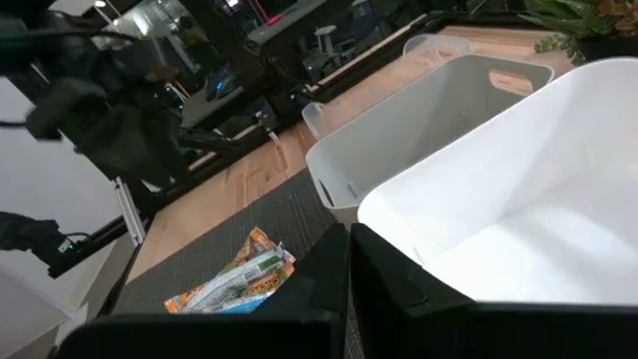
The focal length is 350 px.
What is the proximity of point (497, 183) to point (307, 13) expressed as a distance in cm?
96.9

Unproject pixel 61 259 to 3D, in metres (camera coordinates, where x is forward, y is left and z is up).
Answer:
(0.711, 0.528, -0.164)

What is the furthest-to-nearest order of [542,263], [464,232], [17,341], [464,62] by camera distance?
[17,341] → [464,62] → [464,232] → [542,263]

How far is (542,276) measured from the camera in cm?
22.9

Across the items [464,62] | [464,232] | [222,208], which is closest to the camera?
[464,232]

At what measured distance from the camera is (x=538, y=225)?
25.9 centimetres

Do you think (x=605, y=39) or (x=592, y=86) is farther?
(x=605, y=39)

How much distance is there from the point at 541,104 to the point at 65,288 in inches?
119.46

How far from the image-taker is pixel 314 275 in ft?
0.23

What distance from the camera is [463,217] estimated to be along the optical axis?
271 millimetres

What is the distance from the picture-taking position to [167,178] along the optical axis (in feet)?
1.06

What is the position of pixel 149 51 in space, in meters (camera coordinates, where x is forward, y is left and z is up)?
(0.328, 0.159, 0.120)

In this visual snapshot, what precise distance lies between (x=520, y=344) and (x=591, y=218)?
0.26 metres

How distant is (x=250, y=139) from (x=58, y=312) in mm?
2527

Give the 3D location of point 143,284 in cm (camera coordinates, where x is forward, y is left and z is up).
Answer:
(52.3, 26.2, -15.7)

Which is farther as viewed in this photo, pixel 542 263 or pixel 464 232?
pixel 464 232

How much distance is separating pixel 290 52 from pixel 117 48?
2.445 feet

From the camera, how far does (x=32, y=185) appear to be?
2.29 metres

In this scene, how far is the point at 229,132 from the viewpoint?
1026mm

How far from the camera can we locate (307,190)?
483 millimetres

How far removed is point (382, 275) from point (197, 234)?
0.54 meters

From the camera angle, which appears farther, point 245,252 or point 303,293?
point 245,252

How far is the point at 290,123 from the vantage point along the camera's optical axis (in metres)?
0.74
